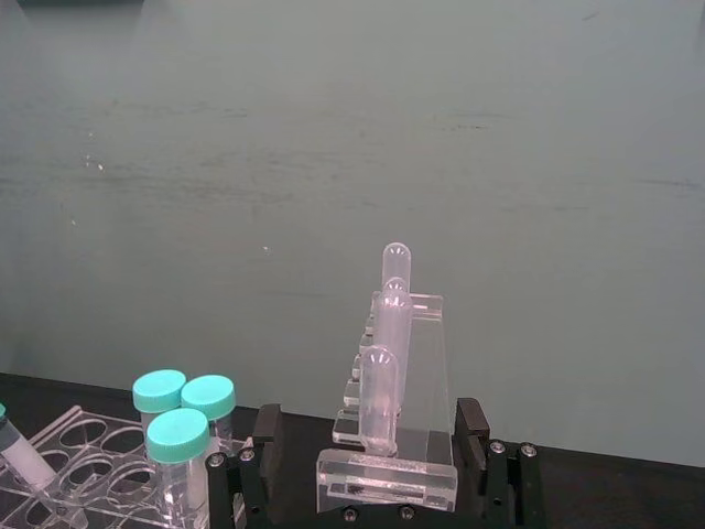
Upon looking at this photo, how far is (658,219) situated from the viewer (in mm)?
655

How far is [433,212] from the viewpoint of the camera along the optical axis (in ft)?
2.358

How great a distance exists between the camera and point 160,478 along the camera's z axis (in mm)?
253

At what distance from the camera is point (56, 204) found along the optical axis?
0.840 m

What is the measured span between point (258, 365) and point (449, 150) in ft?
1.836

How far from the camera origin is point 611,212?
0.664 meters

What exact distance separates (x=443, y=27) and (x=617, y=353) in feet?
2.001

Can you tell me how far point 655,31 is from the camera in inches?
22.77

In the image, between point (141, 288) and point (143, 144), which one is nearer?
point (143, 144)

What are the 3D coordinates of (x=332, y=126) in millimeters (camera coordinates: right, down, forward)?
(-30, -226, 700)

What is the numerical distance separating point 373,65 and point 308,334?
491 millimetres

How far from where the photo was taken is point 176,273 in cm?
84.8

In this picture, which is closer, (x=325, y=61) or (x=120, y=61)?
(x=325, y=61)

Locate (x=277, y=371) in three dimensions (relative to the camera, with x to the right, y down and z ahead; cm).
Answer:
(-15.1, 21.7, 89.0)

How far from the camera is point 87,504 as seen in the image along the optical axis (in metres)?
0.303

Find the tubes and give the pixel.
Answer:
[396,287]

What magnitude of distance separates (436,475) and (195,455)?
0.164 m

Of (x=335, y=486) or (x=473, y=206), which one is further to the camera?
(x=473, y=206)
